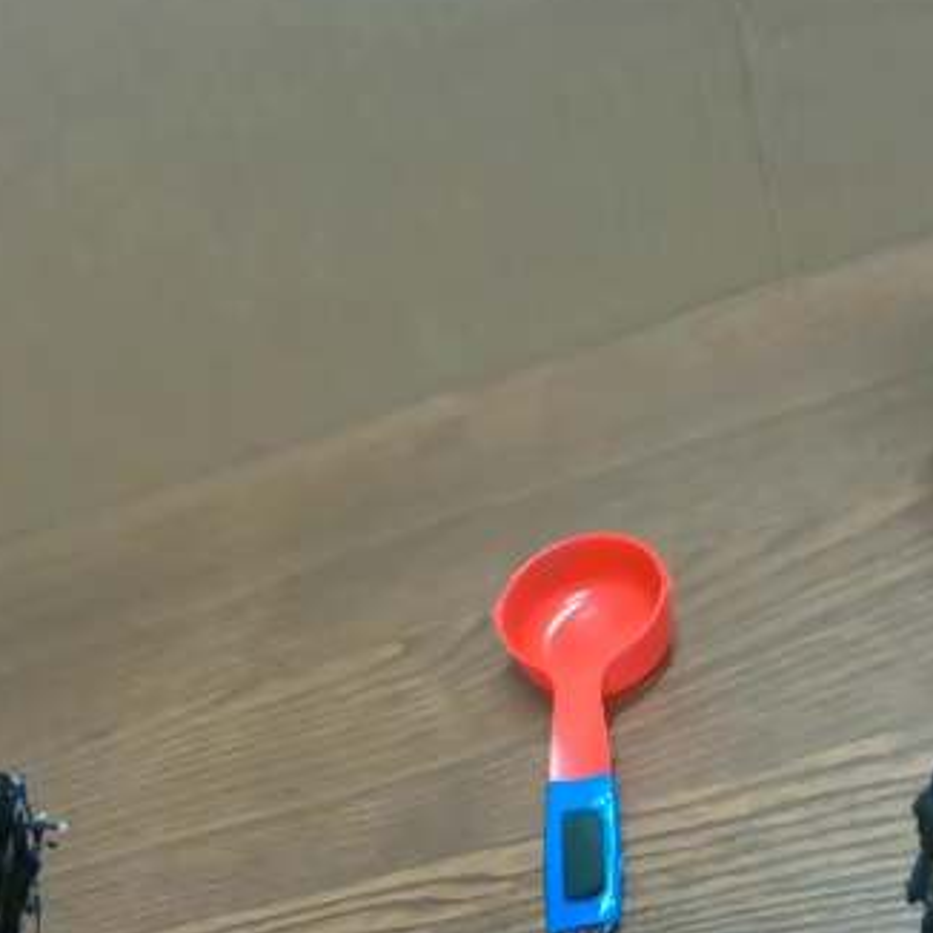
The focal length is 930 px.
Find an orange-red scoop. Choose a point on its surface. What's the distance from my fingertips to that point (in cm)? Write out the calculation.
Where the fingertips would meet: pixel (477, 826), depth ≈ 9.5 cm
Orange-red scoop: pixel (582, 611), depth ≈ 35.4 cm
Forward = object depth − fingertip depth = 35.4 − 9.5 = 25.9 cm
Right of the fingertips ≈ 3.7 cm
Down from the fingertips ≈ 1.0 cm
Straight-line distance = √(forward² + right² + down²) = √(25.9² + 3.7² + 1.0²) = 26.2 cm
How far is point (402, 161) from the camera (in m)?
0.548
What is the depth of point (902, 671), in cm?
30.1
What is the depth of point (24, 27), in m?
0.506
